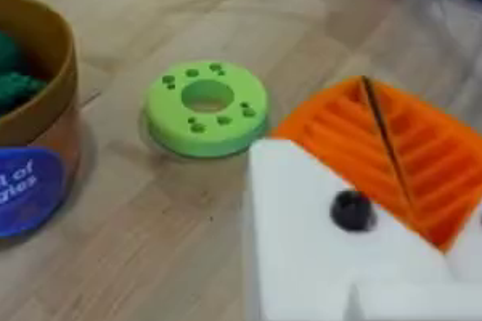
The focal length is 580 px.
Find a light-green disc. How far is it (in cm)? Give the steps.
Position in the image: (206, 103)
Opposite edges: (145, 109), (267, 109)
Size in the image = 267 - 145 = 122 px
Real size ≈ 8.5 cm
Distance from the camera = focal length · real size / size in the image = 580 · 8.5 / 122 = 40.4 cm
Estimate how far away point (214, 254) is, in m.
0.337
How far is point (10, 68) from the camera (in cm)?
36.0
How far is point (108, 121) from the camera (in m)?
0.427
